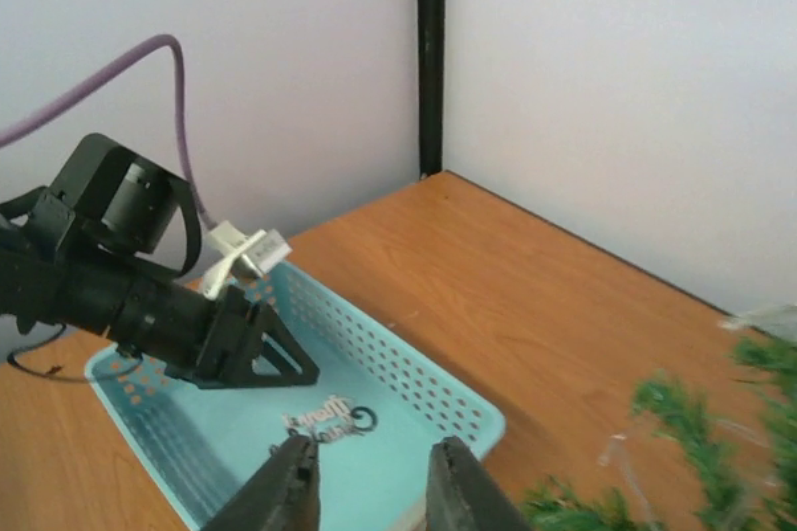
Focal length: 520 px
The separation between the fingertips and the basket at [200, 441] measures 422 millimeters.
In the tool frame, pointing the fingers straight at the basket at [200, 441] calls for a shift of 161 millimeters left and 275 millimeters down.
